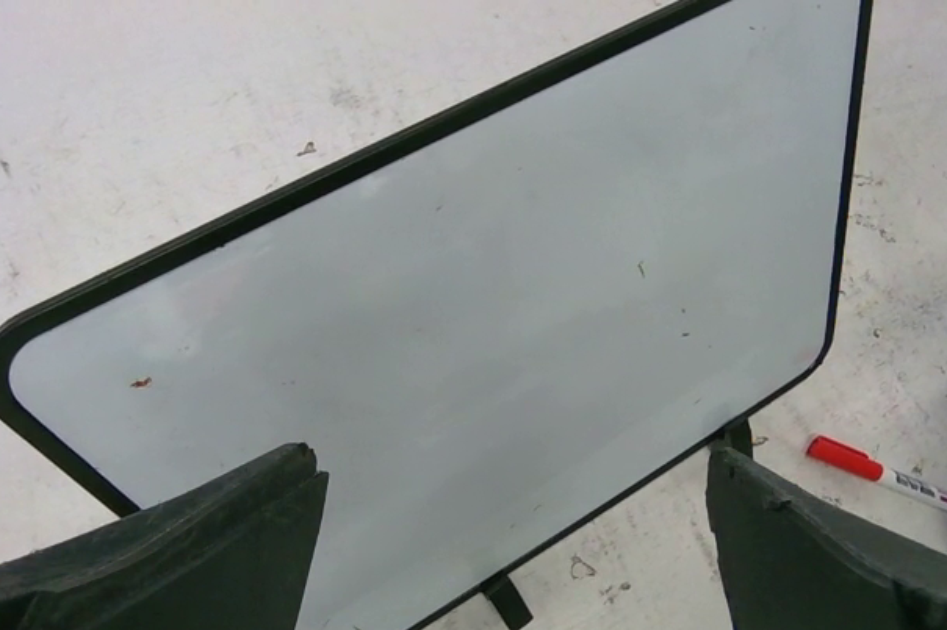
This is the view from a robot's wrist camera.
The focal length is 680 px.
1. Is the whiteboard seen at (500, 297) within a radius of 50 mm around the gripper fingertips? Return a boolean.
False
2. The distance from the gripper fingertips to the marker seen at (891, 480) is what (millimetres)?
313
